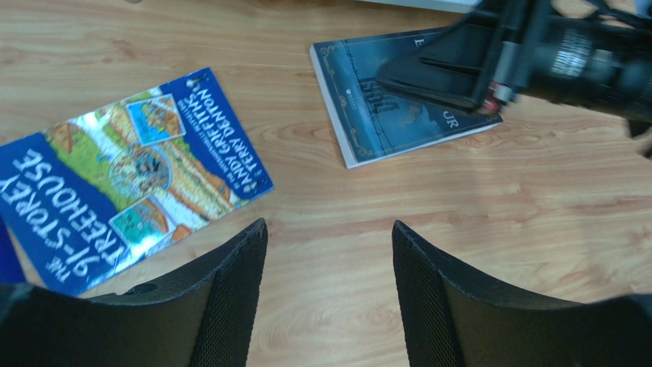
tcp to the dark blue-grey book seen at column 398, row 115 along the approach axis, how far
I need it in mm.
225
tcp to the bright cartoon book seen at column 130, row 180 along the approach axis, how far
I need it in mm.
103
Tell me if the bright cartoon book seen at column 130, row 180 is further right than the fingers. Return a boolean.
False
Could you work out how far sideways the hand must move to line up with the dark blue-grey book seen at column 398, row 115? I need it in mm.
right: 76
